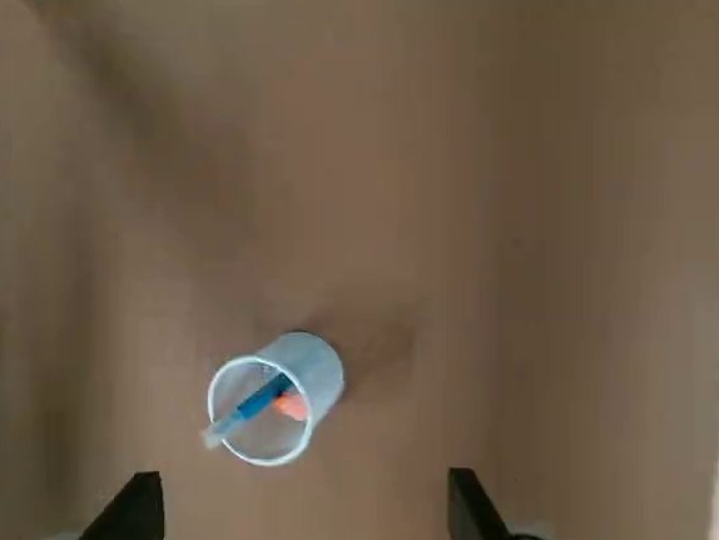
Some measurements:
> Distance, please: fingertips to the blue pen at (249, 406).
About 24.7 cm.
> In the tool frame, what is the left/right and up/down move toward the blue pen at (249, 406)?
6.2 cm to the left and 5.7 cm down.
